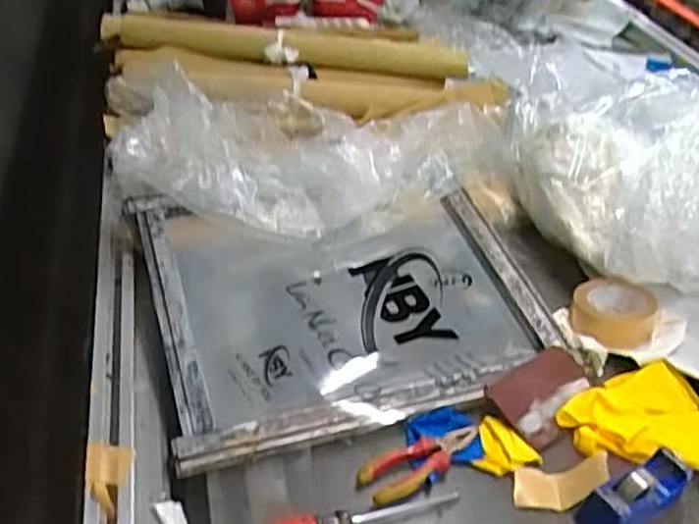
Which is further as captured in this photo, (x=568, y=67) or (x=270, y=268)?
(x=568, y=67)

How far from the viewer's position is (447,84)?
138.7 centimetres

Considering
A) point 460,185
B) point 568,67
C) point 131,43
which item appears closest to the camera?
point 460,185

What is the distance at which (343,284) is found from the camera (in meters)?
1.041

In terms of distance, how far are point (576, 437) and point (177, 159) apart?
0.644 meters

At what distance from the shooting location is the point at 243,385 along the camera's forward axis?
0.901m

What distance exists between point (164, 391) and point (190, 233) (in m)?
0.270

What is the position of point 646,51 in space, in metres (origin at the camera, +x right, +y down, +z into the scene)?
(0.686, -0.486, 1.677)

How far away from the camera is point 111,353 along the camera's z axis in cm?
93.4

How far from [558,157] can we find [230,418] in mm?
599

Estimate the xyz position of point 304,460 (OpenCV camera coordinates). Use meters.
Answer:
(-0.051, 0.227, 0.830)

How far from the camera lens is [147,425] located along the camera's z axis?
33.19 inches

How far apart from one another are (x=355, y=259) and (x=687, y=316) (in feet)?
1.528

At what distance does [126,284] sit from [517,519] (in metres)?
0.602

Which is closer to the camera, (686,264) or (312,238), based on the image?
(686,264)

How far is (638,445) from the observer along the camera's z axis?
2.818 feet

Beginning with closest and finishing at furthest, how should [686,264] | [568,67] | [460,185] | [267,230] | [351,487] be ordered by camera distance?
[351,487], [686,264], [267,230], [460,185], [568,67]

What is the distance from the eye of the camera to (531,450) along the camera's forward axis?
85.4cm

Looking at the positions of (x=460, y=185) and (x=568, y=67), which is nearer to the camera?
(x=460, y=185)

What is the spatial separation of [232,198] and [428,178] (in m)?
0.313

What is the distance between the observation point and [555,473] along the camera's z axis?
843mm

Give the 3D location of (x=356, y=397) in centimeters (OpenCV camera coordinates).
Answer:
(0.9, 16.4, 87.8)

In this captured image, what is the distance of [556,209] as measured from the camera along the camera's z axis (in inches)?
42.75
